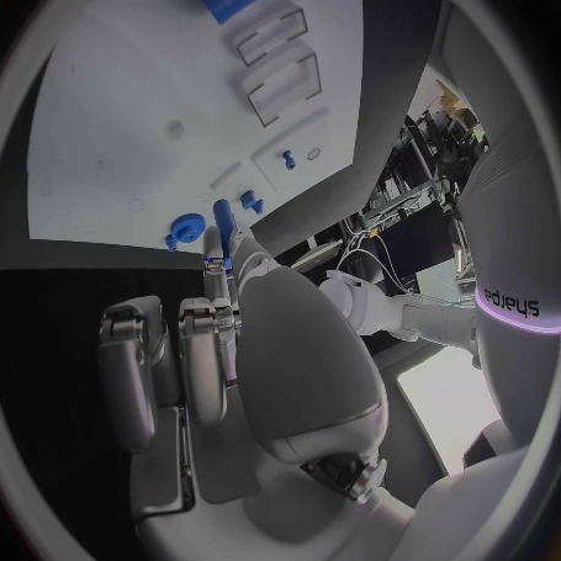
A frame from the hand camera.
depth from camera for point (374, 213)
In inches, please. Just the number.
39.2
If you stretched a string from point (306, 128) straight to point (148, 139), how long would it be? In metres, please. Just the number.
0.181
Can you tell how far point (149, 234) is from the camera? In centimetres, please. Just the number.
21.2
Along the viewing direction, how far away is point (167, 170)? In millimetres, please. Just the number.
139
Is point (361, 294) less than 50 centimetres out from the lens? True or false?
True.
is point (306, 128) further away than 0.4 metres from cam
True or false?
False.
